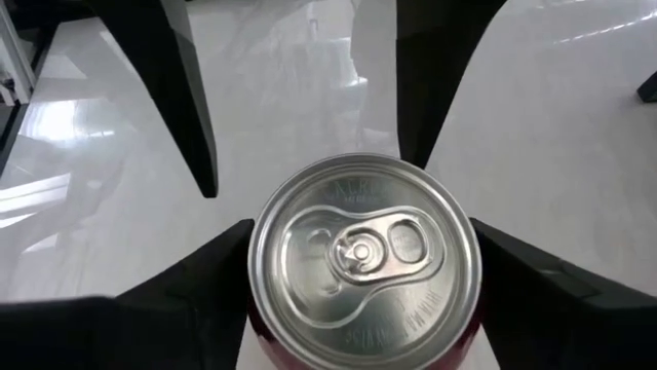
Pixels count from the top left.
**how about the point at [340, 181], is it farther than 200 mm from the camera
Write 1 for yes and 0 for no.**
0

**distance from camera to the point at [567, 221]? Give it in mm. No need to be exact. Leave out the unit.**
206

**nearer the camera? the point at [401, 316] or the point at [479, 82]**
point at [401, 316]

